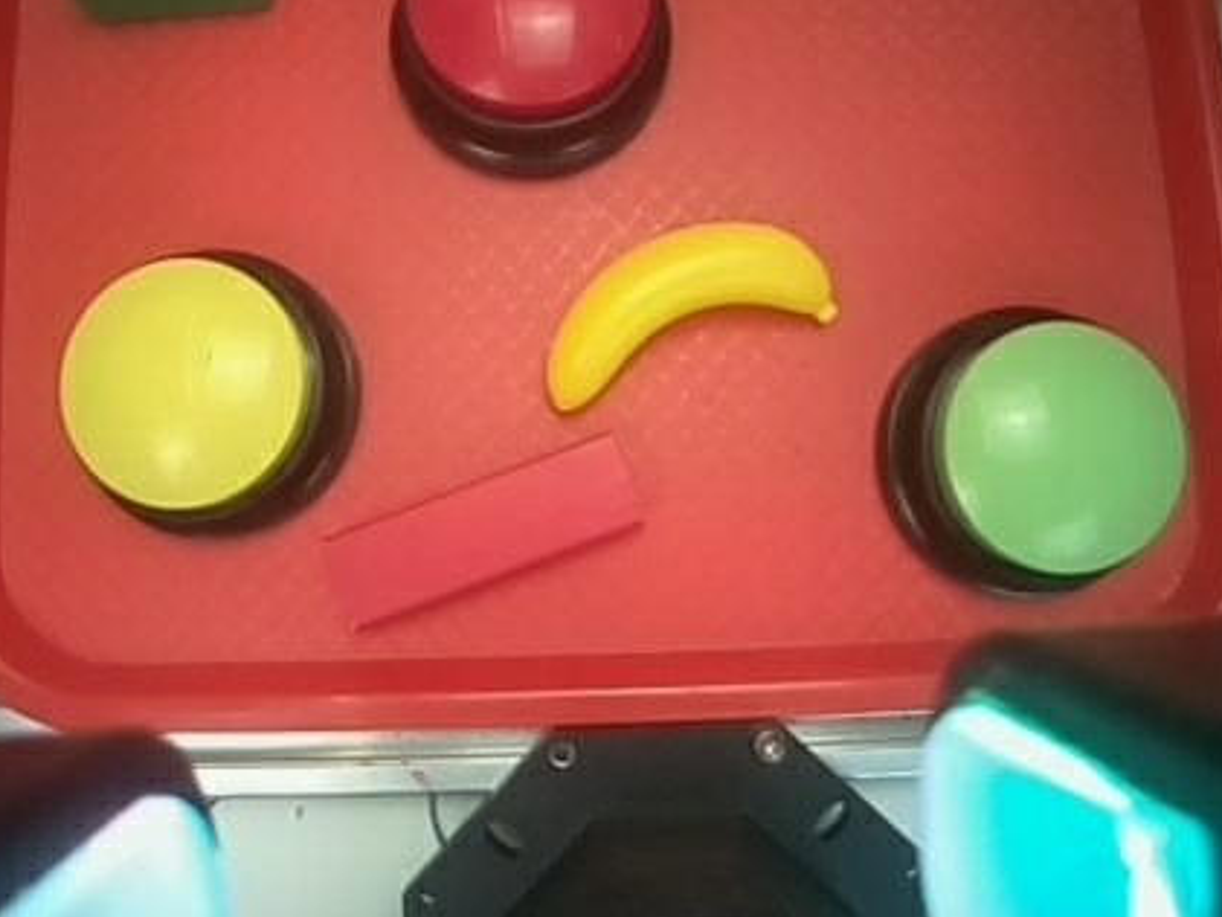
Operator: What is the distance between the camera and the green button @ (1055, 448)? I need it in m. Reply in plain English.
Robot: The camera is separated from the green button @ (1055, 448) by 0.257 m.
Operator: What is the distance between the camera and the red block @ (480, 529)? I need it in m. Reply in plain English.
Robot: The camera is separated from the red block @ (480, 529) by 0.274 m.
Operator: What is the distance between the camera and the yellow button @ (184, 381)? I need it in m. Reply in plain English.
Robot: The camera is separated from the yellow button @ (184, 381) by 0.254 m.
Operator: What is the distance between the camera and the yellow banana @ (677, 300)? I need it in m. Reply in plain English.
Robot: The camera is separated from the yellow banana @ (677, 300) by 0.276 m.
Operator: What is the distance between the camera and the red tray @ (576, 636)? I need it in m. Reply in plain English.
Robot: The camera is separated from the red tray @ (576, 636) by 0.285 m.
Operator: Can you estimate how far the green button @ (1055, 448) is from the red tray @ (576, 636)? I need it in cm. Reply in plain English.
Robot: The estimated distance from the green button @ (1055, 448) to the red tray @ (576, 636) is 14.5 cm.
